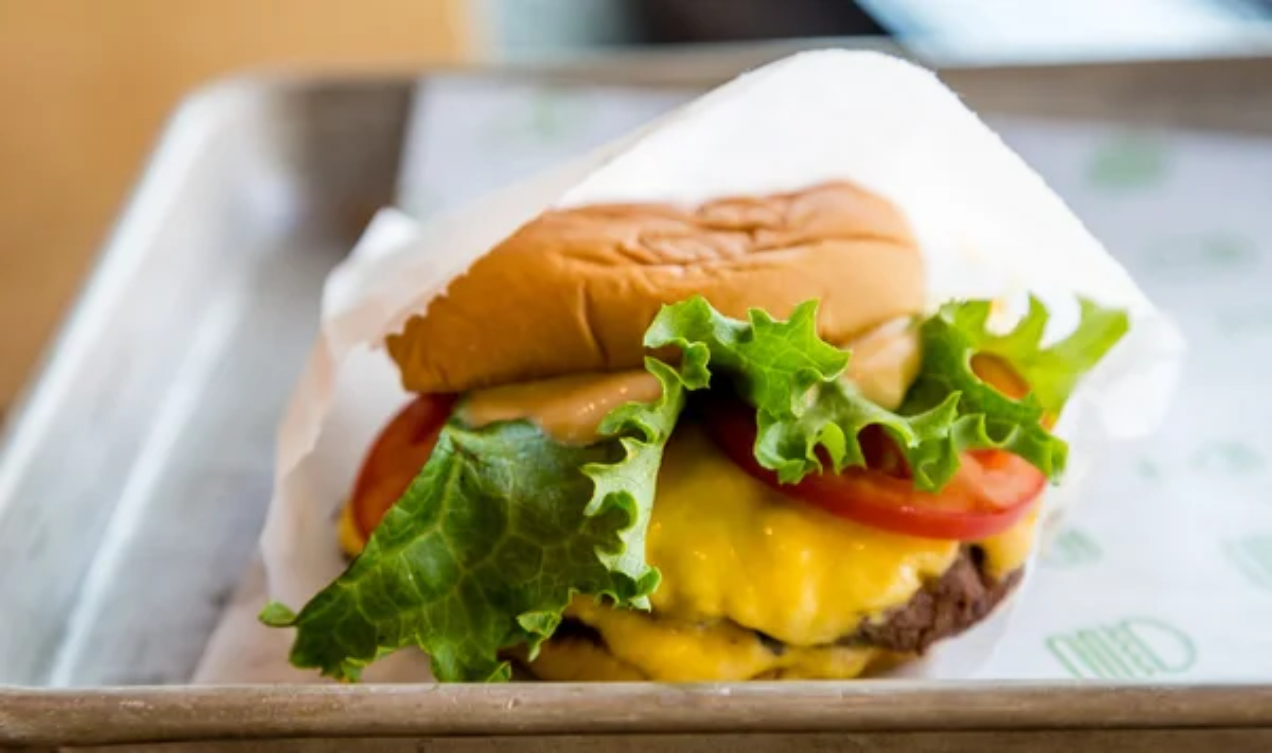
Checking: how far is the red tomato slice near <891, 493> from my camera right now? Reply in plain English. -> I'd estimate 0.374m.
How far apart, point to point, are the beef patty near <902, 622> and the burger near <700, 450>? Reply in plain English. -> It's about 0.045m.
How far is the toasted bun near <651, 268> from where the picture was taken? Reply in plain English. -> Looks like 0.394m.
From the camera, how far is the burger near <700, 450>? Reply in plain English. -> It's roughly 0.385m from the lens.
